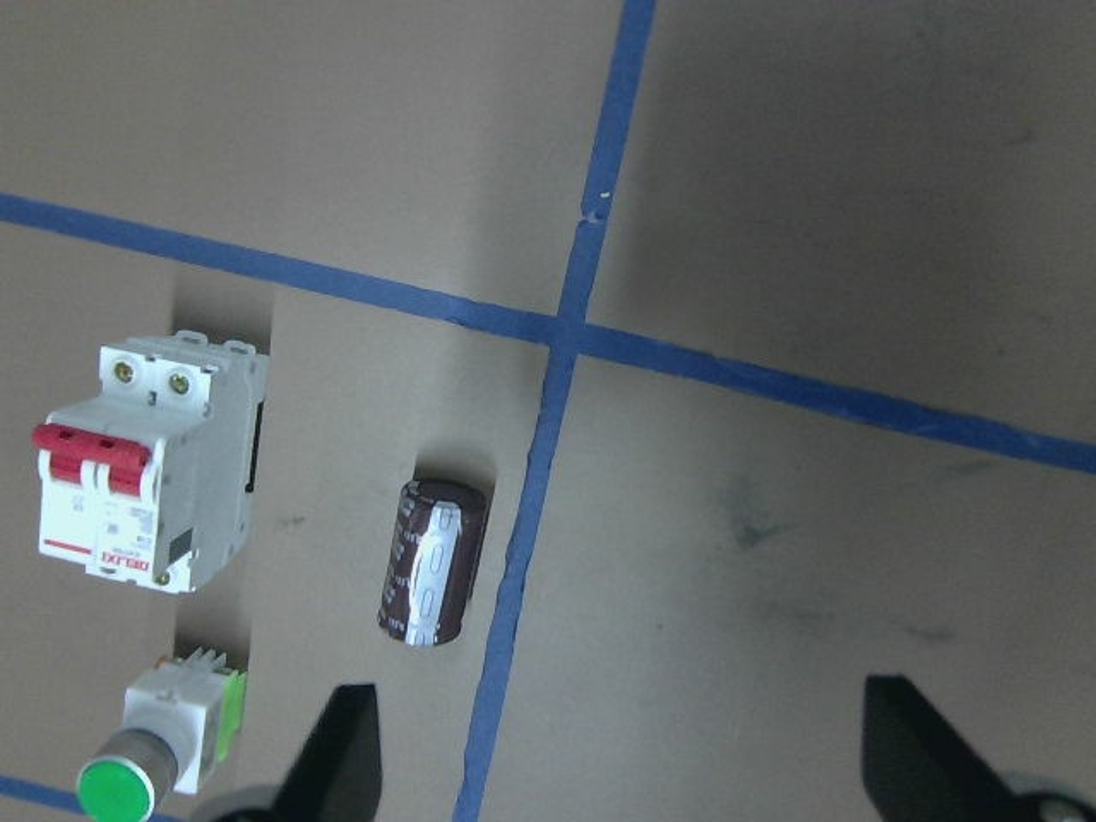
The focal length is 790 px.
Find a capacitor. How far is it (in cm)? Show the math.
Position in the image: (442, 514)
Endpoints: (418, 644), (448, 481)
Size in pixels = sqrt((448 - 418)**2 + (644 - 481)**2) = 166 px
Physical size ~ 5.6 cm
Depth = focal length * physical size / size in pixels = 790 * 5.6 / 166 = 26.7 cm
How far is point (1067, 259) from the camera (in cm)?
25.8
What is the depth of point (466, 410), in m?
0.284
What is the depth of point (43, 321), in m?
0.288
